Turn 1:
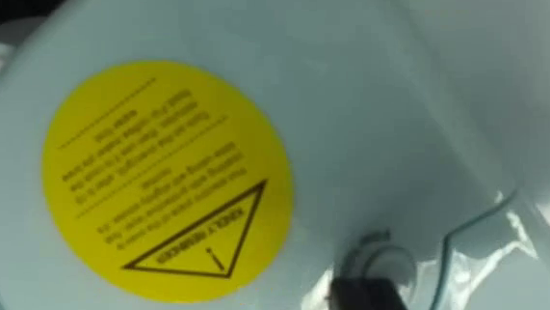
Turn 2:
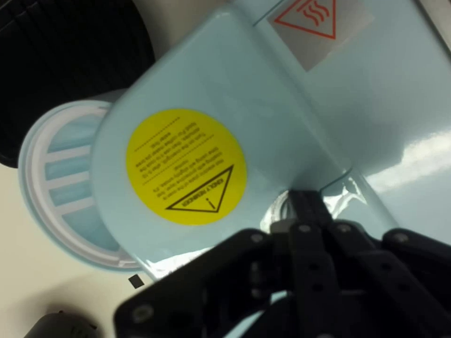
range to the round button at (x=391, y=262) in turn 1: 7 in.
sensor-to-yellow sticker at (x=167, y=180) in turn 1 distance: 7 in.
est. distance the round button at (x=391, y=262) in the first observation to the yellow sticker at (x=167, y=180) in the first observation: 2 in.
